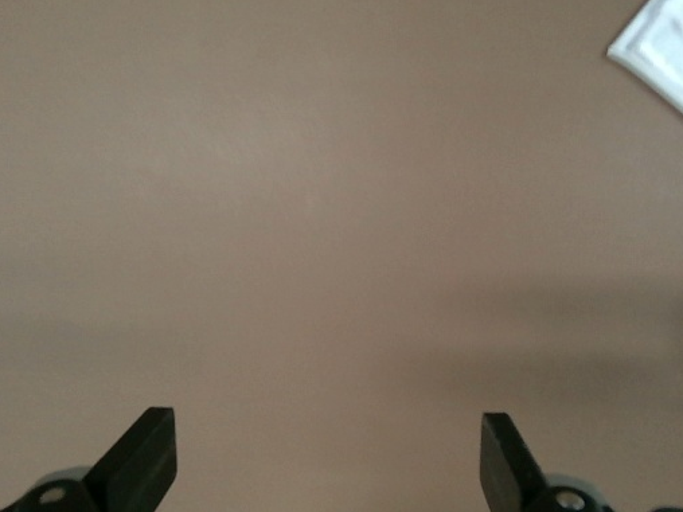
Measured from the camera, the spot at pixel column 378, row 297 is 55cm away.
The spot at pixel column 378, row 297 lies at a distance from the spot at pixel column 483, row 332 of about 12cm.
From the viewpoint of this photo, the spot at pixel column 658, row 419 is 53cm away.
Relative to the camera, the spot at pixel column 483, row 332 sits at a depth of 54cm.
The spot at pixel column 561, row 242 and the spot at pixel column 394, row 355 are 21cm apart.
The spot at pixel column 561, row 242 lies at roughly 52cm from the camera.
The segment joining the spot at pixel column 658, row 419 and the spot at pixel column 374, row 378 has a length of 30cm.
